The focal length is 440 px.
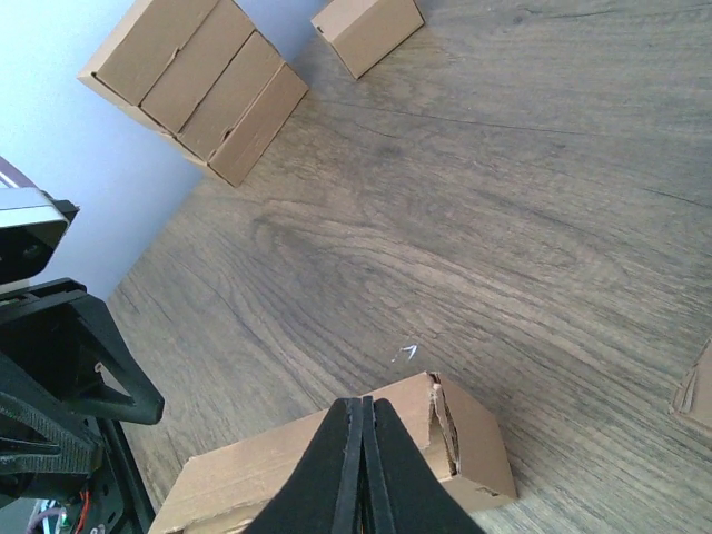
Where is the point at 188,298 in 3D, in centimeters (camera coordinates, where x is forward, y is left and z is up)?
(54.3, 20.7, -4.0)

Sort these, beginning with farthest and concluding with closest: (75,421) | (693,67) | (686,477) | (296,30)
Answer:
(296,30) > (693,67) > (686,477) > (75,421)

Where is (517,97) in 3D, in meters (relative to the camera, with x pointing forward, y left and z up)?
(0.401, -0.153, 0.158)

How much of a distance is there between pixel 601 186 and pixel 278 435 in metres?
0.280

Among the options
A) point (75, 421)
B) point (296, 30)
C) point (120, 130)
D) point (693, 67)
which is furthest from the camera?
point (296, 30)

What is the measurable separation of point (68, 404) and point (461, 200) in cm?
32.0

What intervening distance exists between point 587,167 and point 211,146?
0.448 meters

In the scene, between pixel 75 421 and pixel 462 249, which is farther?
pixel 462 249

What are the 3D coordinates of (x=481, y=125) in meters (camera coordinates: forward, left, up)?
(0.410, -0.121, 0.134)

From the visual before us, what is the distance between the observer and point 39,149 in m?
0.598

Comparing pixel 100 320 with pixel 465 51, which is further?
pixel 465 51

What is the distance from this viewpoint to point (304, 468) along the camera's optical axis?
2.49 inches

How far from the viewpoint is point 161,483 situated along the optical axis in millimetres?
415

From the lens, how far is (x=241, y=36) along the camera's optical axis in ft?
1.812

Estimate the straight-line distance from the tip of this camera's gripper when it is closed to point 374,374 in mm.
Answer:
254

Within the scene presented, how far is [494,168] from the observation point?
376 millimetres

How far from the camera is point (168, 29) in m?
0.500

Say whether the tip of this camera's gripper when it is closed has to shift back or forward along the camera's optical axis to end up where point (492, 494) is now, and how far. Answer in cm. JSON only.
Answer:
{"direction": "forward", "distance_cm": 13.2}

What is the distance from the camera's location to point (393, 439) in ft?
0.235

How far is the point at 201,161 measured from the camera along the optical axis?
0.580 meters

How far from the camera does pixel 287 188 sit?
21.19 inches

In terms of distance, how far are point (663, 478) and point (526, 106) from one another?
306 mm

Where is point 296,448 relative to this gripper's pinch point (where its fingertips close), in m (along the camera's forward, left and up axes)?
(0.132, 0.032, -0.061)

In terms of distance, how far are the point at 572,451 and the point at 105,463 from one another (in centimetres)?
45.7

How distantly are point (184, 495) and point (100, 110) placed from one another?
1.922 ft

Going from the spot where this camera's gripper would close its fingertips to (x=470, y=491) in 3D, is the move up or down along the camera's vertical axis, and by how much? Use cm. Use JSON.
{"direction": "down", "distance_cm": 7.6}

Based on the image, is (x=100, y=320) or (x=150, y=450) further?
(x=150, y=450)
